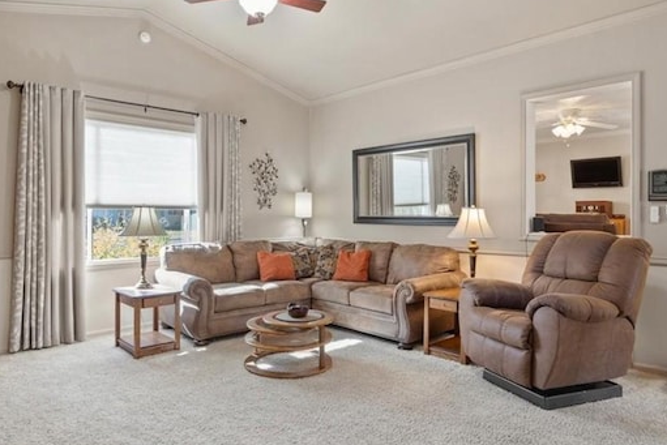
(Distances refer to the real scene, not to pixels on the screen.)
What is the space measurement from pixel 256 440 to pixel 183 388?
1.00 metres

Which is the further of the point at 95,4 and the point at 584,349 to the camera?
the point at 95,4

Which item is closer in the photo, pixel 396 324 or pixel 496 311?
pixel 496 311

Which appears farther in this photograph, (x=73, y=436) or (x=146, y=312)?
(x=146, y=312)

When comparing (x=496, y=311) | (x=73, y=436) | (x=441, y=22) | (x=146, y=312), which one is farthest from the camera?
(x=146, y=312)

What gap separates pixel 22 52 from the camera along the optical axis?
14.2 ft

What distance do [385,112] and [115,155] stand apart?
124 inches

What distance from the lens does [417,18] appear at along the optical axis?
442 cm

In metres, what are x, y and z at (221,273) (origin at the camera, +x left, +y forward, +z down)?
(1.25, 5.23, 0.56)

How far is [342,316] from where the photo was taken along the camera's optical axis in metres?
4.96

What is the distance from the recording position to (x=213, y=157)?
563 cm

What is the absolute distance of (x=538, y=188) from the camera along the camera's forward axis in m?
9.24

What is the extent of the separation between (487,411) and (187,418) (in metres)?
1.85

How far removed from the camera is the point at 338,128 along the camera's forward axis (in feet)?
21.1

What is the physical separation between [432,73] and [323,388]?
3619mm

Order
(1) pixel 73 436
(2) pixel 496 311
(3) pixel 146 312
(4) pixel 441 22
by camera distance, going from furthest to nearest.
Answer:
(3) pixel 146 312
(4) pixel 441 22
(2) pixel 496 311
(1) pixel 73 436

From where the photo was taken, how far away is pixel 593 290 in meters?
3.45

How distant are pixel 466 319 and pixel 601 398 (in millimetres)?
977

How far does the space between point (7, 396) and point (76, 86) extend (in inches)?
116

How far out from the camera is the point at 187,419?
2.87 meters

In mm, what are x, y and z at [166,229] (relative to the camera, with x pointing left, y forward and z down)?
(1942, 5456, 74)

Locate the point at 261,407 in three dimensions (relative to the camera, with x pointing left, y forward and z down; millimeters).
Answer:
(461, 3046, 1183)

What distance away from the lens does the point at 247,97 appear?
20.0ft
